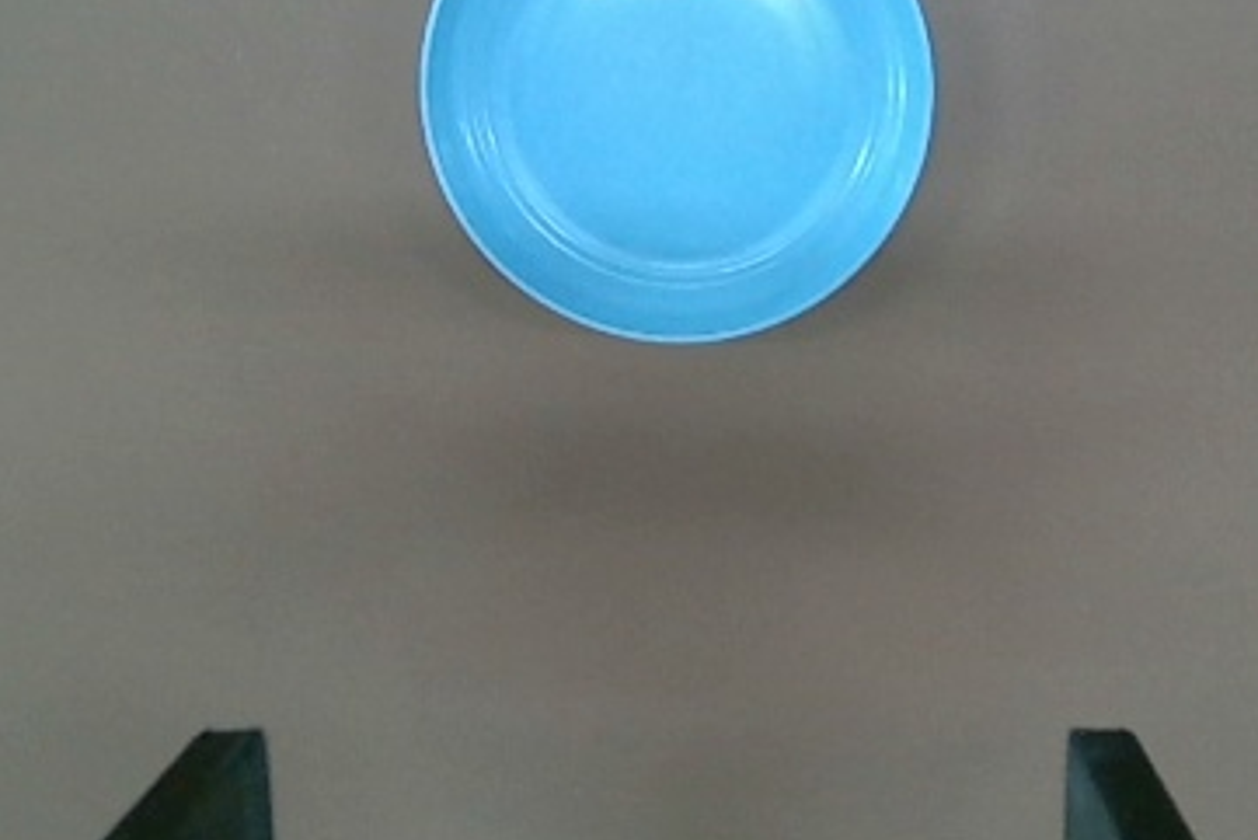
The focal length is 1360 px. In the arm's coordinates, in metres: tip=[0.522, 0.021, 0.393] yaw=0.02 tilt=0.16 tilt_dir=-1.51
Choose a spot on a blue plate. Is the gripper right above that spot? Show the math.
Blue plate: pixel (681, 50)
Where the gripper would land: (724, 165)
Gap right in the picture: about -0.016 m
Gap up in the picture: about 0.046 m
Picture right, in the arm's axes = (cos(yaw), sin(yaw)) = (cos(0.02), sin(0.02)) = (1.000, 0.020)
Picture up, in the arm's axes = (-sin(yaw), cos(yaw)) = (-0.020, 1.000)
Move = gap right * picture right + gap up * picture up = -0.016 * (1.000, 0.020) + 0.046 * (-0.020, 1.000) = (-0.017, 0.046) m
New position = tip + move = (0.522, 0.021) + (-0.017, 0.046) = (0.505, 0.067) m
Length of the move = sqrt((-0.017)^2 + 0.046^2) = 0.049 m
Lined up (within 0.02 m)? 0.049 >= 0.02, so no
